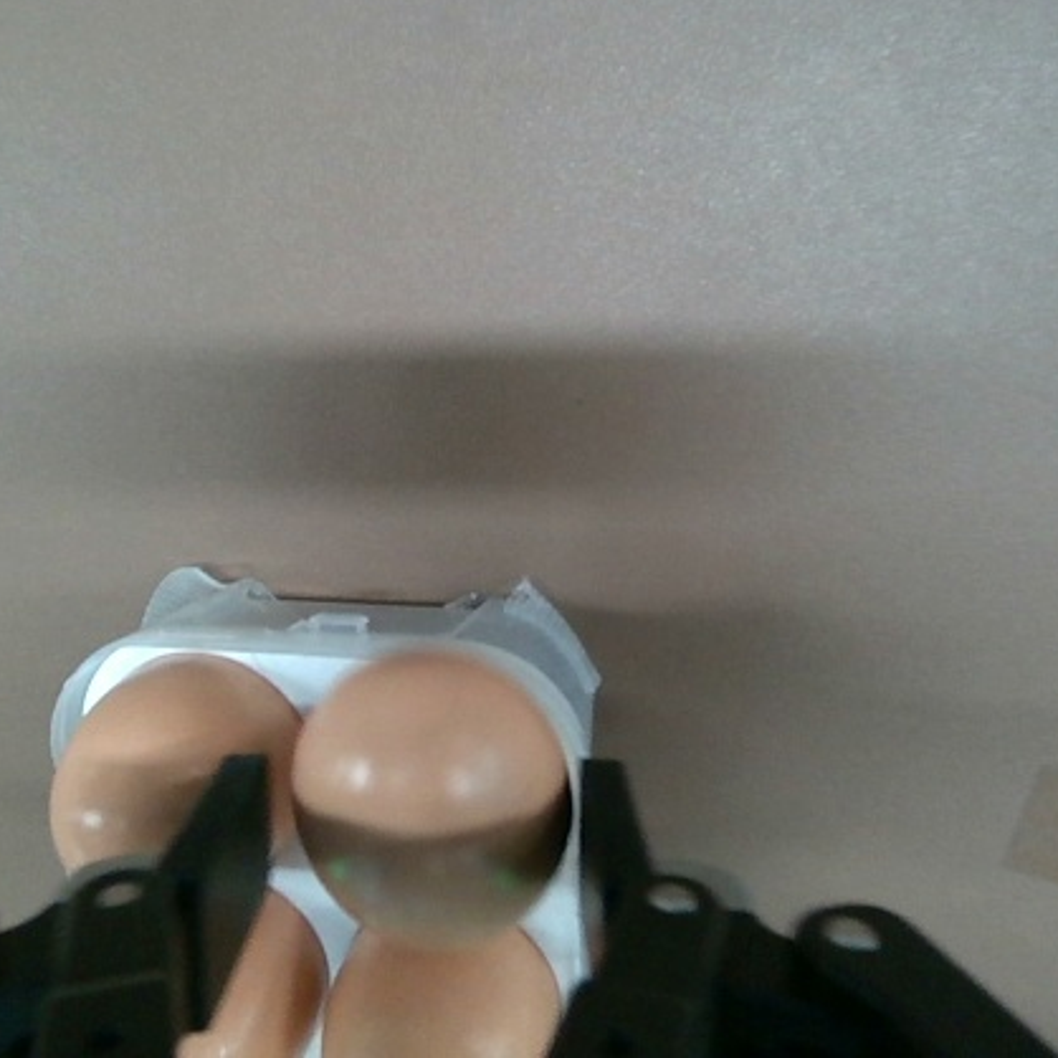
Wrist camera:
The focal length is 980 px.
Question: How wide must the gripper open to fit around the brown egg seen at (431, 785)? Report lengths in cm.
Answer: About 4.1 cm.

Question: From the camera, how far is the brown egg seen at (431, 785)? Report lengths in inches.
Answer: Roughly 5.4 in from the viewpoint.

